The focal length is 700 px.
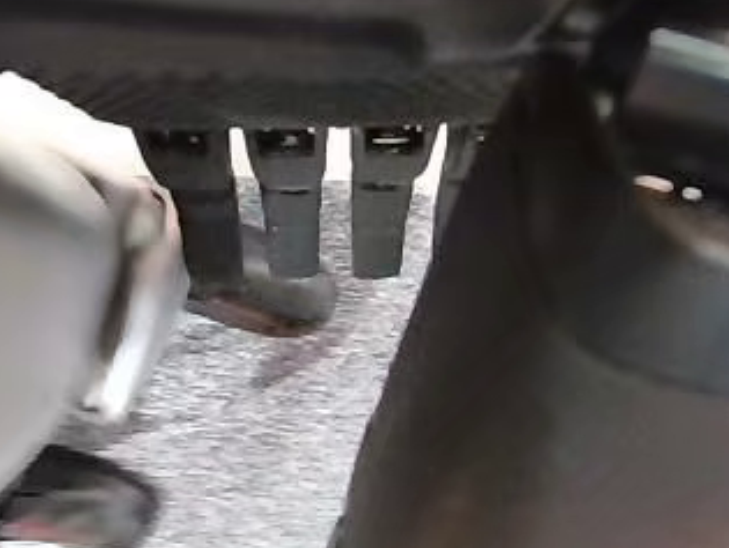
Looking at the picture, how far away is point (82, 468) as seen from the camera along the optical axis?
49.6 centimetres

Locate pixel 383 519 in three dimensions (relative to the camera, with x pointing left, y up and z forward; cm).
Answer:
(-0.2, -2.9, 8.2)

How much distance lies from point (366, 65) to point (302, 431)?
491 mm

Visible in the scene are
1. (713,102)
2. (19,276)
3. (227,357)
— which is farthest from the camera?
(227,357)

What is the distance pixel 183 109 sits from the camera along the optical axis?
0.078 metres

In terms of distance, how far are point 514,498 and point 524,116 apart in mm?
37

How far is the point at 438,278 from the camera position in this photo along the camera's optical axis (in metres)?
0.073

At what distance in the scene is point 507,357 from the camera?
0.215 feet

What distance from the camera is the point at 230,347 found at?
509mm

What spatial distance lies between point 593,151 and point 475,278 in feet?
0.052

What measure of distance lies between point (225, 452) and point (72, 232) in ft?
1.358

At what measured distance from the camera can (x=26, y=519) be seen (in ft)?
1.553

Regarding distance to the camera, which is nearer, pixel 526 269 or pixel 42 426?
pixel 526 269

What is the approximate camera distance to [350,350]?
0.522 meters

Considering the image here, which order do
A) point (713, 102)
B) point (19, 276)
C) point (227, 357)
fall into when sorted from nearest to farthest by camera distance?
point (713, 102)
point (19, 276)
point (227, 357)

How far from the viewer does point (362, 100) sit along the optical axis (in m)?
0.075

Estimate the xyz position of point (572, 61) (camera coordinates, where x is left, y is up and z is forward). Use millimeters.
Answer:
(-17, 17, 60)

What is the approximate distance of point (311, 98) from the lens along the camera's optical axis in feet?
0.244

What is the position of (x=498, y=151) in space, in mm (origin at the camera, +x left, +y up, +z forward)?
(-12, 11, 66)

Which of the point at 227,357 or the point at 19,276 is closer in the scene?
the point at 19,276

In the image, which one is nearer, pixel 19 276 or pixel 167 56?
pixel 167 56

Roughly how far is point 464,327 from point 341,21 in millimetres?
30
